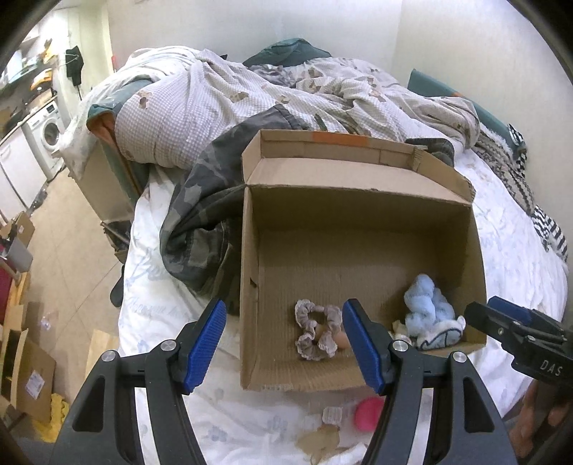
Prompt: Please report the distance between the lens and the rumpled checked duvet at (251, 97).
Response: 41.5 cm

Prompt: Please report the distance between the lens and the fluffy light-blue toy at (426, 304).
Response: 22.0 cm

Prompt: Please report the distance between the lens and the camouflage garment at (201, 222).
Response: 28.8 cm

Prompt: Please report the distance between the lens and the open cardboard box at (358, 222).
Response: 27.9 cm

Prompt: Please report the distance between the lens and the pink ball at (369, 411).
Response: 18.7 cm

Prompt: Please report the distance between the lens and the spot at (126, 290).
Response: 28.7 cm

